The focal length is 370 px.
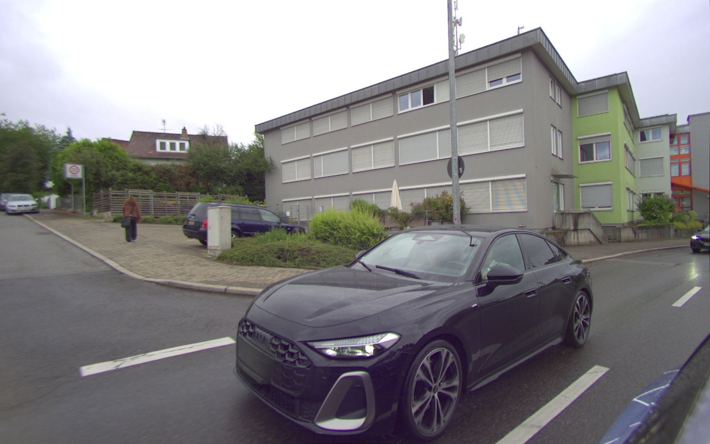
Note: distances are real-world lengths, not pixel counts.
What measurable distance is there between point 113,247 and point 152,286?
5891 mm

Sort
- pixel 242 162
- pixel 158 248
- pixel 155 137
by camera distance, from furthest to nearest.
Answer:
pixel 155 137 > pixel 242 162 > pixel 158 248

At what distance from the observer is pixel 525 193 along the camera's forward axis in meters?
18.8

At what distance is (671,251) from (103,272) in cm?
2317

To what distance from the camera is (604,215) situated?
81.3 feet

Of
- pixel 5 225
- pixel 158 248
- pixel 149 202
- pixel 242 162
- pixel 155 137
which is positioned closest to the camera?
pixel 158 248

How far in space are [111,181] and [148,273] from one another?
22.3 metres

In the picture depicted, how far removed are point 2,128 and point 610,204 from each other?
2535 inches

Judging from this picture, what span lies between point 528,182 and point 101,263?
59.6 ft

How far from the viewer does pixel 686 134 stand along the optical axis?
3882cm

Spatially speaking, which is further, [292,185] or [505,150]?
[292,185]

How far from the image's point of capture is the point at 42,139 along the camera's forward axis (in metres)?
49.6

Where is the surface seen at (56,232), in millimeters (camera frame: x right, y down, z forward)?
(-12600, 611, 15724)

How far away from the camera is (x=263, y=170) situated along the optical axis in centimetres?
3387

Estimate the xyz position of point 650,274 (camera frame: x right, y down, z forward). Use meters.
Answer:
(8.19, 1.50, 10.01)

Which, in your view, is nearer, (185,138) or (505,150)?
(505,150)

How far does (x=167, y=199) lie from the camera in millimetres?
28806

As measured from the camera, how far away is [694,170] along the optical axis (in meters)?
38.4

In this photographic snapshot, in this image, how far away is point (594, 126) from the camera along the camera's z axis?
25101 mm

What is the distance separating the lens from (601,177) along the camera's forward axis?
2490cm

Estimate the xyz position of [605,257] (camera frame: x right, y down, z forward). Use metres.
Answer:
(10.00, 1.48, 14.35)

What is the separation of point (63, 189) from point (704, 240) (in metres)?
42.1

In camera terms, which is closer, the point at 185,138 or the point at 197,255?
the point at 197,255
